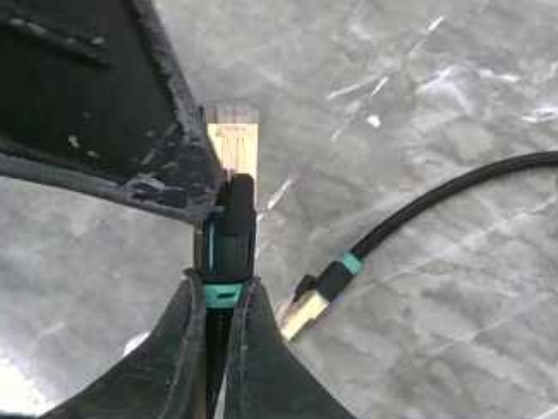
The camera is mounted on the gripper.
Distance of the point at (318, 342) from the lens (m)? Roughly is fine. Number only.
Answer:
0.27
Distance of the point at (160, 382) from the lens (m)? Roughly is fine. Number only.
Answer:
0.09
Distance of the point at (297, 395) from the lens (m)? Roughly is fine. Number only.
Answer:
0.09
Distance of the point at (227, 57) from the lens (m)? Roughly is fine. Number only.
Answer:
0.30
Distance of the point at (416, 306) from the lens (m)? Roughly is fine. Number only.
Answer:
0.28
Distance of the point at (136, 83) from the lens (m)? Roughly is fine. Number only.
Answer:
0.11
